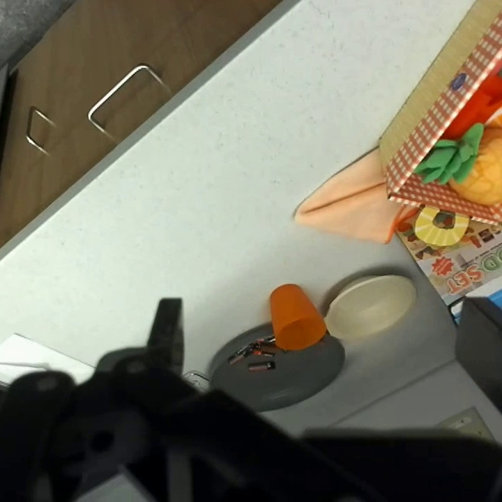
Estimate the camera's range to the grey plate.
945 mm.

how long the orange cup is?
107 mm.

Edge to edge, how wide is the orange cup?
76 mm.

What depth does the camera see the cream bowl at?
859 mm.

